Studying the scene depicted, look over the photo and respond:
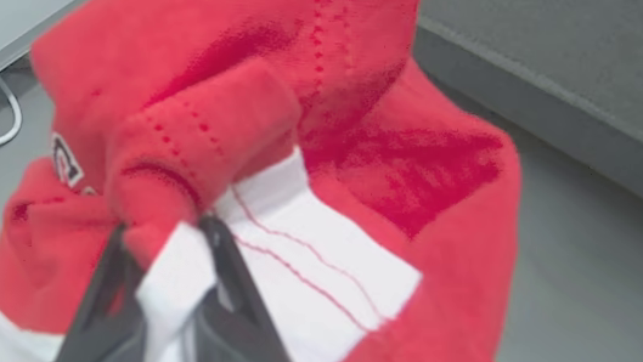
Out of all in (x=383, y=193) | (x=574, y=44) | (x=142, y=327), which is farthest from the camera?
(x=574, y=44)

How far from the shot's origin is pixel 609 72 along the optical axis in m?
0.42

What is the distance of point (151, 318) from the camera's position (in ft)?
0.24

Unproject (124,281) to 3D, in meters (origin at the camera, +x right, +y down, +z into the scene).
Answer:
(-0.027, 0.014, 0.080)

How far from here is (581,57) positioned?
0.42 meters

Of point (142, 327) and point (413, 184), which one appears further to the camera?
point (413, 184)

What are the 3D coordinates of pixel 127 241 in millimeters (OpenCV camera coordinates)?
(-28, 9, 82)

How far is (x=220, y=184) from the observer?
0.290 feet

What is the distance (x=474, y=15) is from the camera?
458mm

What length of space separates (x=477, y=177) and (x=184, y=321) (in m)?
0.07

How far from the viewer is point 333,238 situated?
0.328 ft

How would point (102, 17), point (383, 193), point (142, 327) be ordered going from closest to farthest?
point (142, 327) → point (102, 17) → point (383, 193)

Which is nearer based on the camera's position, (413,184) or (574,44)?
(413,184)

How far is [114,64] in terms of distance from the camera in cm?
8.9

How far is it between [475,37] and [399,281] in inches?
15.93

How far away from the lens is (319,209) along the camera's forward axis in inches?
4.09

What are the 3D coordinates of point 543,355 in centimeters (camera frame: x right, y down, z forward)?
(16.0, 12.8, 47.3)

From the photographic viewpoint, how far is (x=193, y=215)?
0.288ft

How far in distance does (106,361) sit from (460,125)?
87 millimetres

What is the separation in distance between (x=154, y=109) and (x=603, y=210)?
52.6cm

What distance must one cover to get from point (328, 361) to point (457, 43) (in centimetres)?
43.2

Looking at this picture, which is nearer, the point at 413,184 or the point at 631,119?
the point at 413,184

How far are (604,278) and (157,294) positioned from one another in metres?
0.50
